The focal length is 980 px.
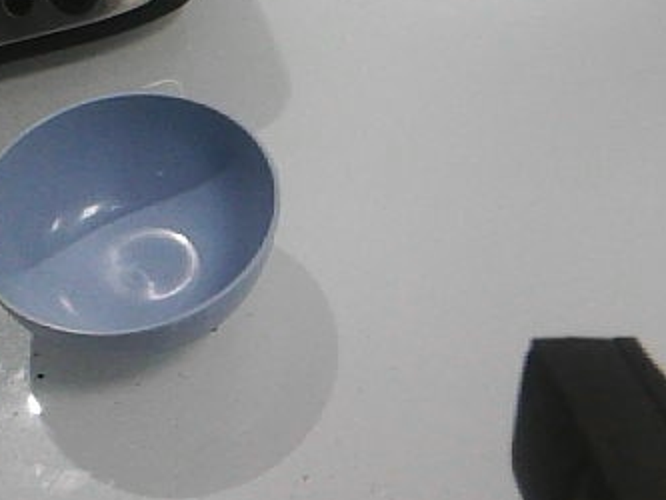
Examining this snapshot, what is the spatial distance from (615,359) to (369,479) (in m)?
0.307

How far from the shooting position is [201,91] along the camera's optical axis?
53.4 centimetres

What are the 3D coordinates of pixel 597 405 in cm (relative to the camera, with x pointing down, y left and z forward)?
(1.5, -2.6, 10.0)

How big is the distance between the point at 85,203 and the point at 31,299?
0.193ft

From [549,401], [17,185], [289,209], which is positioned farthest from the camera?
[289,209]

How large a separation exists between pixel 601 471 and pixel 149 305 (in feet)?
1.202

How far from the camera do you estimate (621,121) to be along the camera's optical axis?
518mm

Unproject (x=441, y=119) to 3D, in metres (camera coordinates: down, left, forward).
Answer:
(-0.069, -0.057, 0.521)

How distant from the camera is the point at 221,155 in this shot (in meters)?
0.460

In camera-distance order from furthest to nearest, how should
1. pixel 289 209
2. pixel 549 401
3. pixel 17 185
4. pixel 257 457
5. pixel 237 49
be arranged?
pixel 237 49
pixel 289 209
pixel 17 185
pixel 257 457
pixel 549 401

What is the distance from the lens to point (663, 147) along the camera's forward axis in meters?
0.508

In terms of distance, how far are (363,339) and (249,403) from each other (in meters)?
0.058

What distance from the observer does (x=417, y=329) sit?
1.456 ft

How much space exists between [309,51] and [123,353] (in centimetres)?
23.3

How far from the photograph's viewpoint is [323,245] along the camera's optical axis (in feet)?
1.548

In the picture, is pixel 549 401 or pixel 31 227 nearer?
pixel 549 401

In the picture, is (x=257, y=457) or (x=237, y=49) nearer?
(x=257, y=457)

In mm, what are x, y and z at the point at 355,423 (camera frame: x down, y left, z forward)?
(71, -9, 417)

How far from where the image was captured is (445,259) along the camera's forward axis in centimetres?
46.6

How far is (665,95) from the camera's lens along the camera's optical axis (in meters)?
0.529

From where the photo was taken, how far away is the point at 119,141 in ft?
1.520

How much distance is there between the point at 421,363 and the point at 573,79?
0.198 meters

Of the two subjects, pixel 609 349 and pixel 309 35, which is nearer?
pixel 609 349
